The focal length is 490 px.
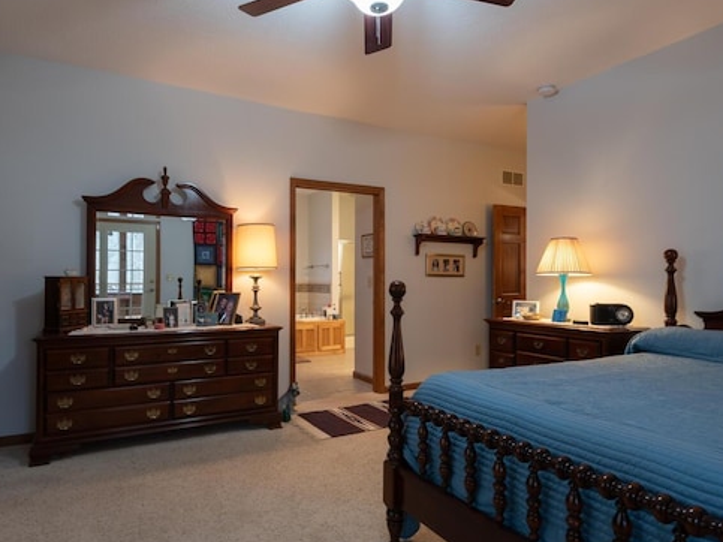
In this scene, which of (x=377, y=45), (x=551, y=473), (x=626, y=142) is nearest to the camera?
(x=551, y=473)

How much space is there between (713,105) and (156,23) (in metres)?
3.29

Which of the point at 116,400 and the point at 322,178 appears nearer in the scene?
the point at 116,400

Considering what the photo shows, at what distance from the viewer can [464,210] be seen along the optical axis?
17.3 ft

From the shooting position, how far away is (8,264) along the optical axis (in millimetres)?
3154

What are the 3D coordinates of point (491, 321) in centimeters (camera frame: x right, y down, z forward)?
(98, 38, 380)

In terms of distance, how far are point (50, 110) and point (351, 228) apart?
5183 millimetres

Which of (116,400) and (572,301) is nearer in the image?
(116,400)

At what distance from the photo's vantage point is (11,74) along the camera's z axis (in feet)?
10.4

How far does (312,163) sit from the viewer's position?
4347 millimetres

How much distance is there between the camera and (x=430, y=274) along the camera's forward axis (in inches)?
198

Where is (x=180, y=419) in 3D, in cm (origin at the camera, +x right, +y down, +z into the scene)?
(-123, 101, 326)

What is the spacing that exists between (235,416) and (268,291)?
3.61 feet

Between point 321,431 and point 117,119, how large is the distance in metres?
2.71

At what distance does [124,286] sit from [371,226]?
2448mm

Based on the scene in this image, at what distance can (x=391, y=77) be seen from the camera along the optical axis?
3599 millimetres

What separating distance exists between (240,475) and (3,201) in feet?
7.74

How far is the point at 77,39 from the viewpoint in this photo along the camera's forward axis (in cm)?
298

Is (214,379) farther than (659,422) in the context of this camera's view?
Yes

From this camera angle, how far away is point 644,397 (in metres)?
1.73

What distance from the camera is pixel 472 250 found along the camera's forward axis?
5.32 metres

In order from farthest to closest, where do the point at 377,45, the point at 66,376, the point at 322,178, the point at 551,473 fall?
the point at 322,178 → the point at 66,376 → the point at 377,45 → the point at 551,473

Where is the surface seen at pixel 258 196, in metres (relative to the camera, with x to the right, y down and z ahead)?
(-0.86, -0.61, 4.08)
